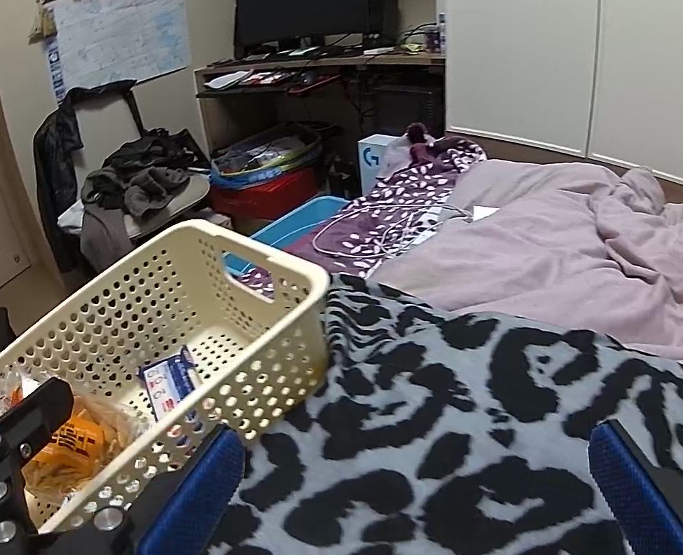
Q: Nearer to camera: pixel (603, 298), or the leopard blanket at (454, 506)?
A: leopard blanket at (454, 506)
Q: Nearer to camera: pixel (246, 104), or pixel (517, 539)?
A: pixel (517, 539)
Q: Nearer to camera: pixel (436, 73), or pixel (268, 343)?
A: pixel (268, 343)
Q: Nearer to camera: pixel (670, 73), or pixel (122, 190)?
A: pixel (670, 73)
